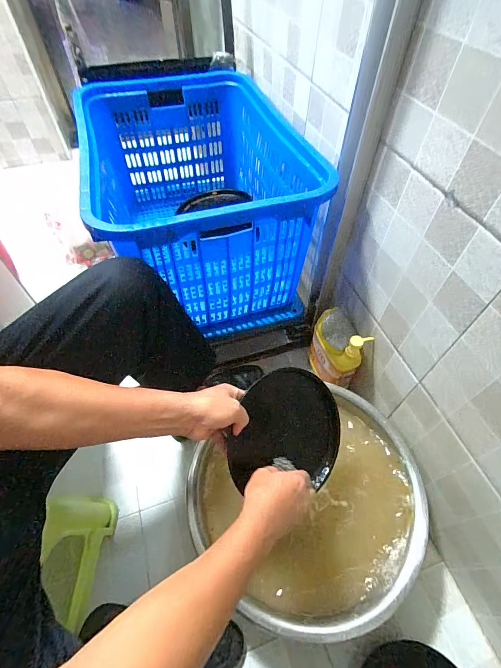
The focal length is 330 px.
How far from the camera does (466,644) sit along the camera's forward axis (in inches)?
24.86

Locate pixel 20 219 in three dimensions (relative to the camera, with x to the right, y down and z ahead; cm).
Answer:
(-118.0, -58.6, 170.7)

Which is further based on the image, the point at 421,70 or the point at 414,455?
the point at 414,455

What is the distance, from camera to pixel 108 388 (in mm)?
438

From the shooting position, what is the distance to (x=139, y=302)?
546 millimetres

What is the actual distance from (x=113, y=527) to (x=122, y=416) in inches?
17.75

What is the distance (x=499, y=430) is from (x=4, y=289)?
78.6 cm

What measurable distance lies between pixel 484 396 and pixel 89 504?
73.4 cm

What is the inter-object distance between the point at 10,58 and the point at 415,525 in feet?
6.442

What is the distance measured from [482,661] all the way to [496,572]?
8.94 inches

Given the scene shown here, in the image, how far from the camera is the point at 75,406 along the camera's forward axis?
39.9 cm

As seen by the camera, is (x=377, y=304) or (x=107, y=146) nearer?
(x=377, y=304)

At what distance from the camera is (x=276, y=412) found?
0.638 metres

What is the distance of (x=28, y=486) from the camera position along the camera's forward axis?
47.8 cm

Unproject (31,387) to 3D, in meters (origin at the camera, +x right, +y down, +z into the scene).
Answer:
(-0.252, 0.061, 0.383)

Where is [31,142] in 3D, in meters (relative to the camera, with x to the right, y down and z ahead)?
(-0.999, -0.876, 1.523)

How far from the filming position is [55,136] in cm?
153.9

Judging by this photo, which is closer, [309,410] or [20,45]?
[309,410]

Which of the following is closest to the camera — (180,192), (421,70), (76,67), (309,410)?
(421,70)

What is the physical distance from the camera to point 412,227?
549mm

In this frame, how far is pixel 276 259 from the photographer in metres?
0.710

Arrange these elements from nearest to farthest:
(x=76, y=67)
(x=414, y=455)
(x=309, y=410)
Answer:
1. (x=309, y=410)
2. (x=414, y=455)
3. (x=76, y=67)

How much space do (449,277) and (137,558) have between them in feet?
2.592
